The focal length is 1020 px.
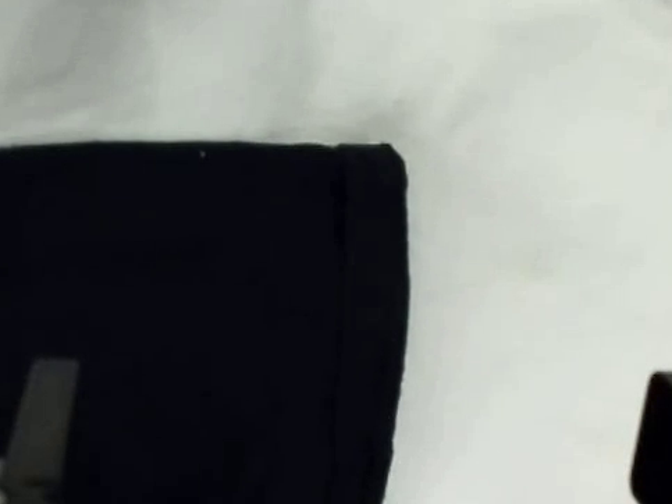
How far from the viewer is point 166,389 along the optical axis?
27.7 centimetres

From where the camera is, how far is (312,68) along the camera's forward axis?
0.945ft

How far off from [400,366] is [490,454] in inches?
2.07

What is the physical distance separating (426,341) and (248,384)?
0.195ft

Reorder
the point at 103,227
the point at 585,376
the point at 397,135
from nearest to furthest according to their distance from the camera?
the point at 103,227 < the point at 397,135 < the point at 585,376

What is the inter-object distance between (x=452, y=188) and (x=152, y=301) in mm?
97

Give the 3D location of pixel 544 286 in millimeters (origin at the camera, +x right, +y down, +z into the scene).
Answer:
(63, 11, 326)

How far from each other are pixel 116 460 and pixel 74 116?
0.094m

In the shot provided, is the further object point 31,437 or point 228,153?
point 228,153

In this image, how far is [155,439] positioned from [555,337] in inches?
5.15

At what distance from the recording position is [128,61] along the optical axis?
26.5 centimetres

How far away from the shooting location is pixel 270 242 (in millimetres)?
283

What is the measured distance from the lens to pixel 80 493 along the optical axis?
0.272 metres

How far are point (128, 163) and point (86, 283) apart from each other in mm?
33

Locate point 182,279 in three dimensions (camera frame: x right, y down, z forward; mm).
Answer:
(-42, 7, 275)

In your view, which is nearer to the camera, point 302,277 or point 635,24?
point 302,277

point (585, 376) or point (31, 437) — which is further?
point (585, 376)

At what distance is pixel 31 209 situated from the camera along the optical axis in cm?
25.4

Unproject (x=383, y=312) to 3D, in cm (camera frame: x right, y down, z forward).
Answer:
(1.3, 1.7, 29.5)

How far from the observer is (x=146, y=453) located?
27.8cm

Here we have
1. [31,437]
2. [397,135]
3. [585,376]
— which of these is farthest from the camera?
[585,376]

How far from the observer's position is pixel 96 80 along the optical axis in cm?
26.1

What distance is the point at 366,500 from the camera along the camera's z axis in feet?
0.999
